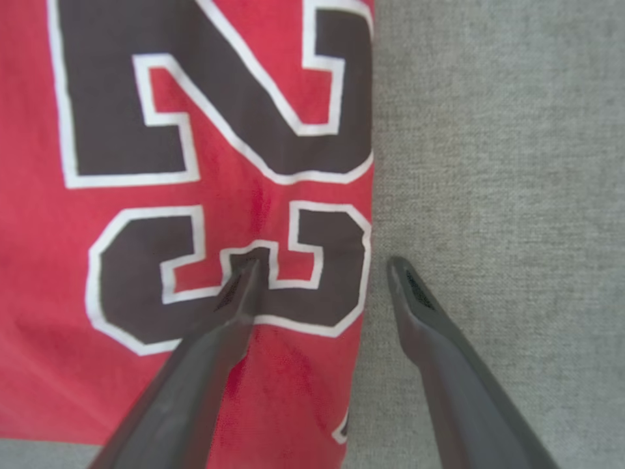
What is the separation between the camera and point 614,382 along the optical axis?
0.281 feet

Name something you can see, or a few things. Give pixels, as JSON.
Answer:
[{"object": "garment", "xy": [114, 130]}]

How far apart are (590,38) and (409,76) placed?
48 millimetres

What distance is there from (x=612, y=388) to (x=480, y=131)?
0.291 ft

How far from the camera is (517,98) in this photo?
85 millimetres

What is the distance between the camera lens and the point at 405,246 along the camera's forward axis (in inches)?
3.74

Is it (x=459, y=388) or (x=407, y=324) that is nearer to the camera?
(x=459, y=388)

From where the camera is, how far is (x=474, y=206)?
0.295 feet

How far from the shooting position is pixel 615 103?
3.15 inches

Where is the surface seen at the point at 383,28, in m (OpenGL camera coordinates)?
(0.020, 0.057, -0.091)

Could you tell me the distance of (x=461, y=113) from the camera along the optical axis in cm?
8.8

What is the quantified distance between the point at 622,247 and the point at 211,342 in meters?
0.11

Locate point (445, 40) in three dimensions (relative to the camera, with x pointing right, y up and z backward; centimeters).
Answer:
(3.6, 5.3, -8.8)

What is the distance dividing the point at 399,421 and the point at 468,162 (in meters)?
0.09

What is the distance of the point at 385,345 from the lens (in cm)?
10.0

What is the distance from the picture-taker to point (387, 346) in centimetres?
10.0

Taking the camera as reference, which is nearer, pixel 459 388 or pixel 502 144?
pixel 459 388

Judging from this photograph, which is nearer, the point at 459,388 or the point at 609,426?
the point at 459,388
